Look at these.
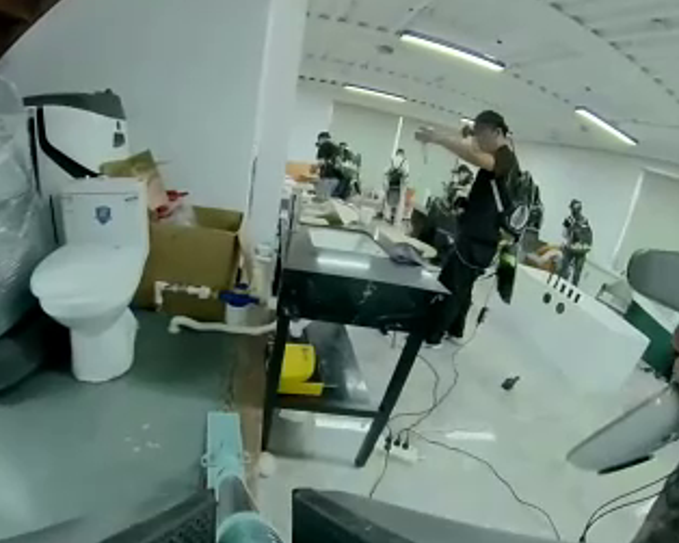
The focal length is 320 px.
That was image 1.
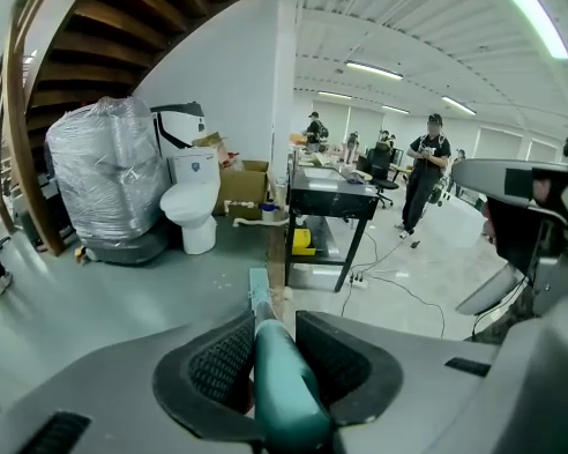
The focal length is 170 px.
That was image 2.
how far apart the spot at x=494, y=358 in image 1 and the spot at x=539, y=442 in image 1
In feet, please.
3.3 feet.

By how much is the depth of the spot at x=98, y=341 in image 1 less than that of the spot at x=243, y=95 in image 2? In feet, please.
2.2 feet.

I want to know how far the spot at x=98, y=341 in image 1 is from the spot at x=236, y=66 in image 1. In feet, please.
5.7 feet.

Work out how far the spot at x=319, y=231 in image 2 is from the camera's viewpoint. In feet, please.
5.3 feet.

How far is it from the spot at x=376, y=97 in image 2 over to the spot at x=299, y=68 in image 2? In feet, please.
10.1 feet.

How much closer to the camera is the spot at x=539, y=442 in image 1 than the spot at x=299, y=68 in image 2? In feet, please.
7.0 feet.

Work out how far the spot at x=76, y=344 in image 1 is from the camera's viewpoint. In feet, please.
3.2 feet.

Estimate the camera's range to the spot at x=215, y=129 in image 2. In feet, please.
5.9 feet.

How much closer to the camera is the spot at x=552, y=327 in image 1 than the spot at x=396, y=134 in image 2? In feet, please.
9.9 feet.

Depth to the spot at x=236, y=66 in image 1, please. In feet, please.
6.0 feet.

